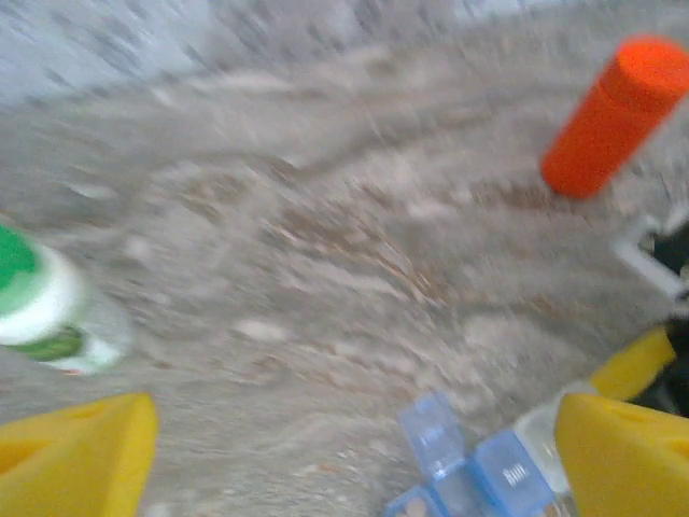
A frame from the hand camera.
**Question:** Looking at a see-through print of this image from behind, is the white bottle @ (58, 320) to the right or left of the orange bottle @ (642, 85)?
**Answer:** right

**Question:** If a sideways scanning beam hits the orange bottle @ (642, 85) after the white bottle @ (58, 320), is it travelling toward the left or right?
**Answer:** right

